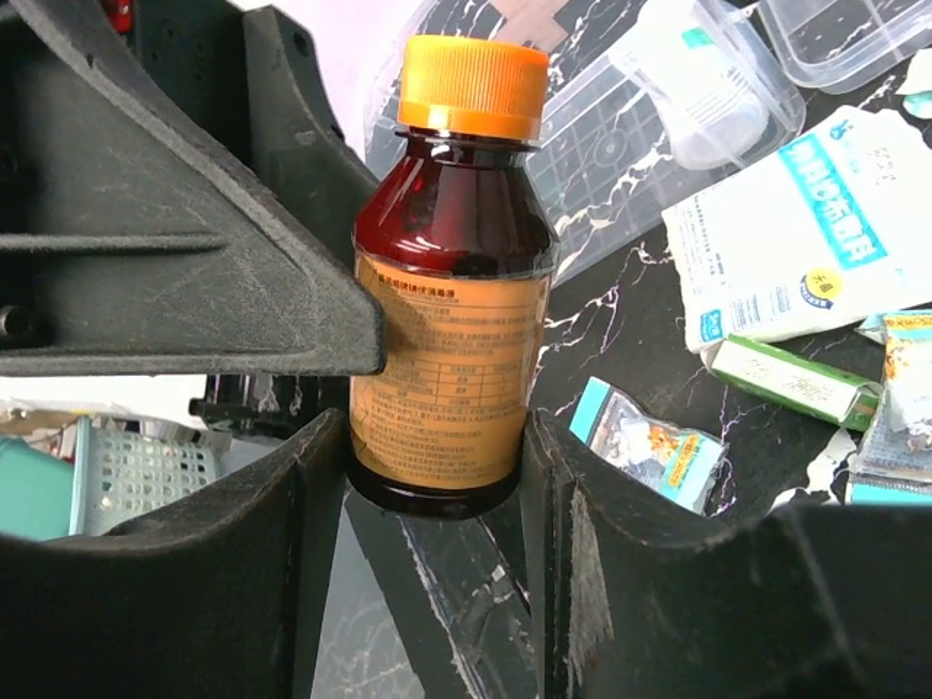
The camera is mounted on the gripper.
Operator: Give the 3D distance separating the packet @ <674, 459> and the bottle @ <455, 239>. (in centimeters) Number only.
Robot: 21.5
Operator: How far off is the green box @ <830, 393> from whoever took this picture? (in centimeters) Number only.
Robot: 21.5
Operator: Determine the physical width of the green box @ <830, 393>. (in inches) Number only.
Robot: 0.8
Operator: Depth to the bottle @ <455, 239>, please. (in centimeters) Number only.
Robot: 10.5
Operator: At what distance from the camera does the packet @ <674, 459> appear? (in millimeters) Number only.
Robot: 279
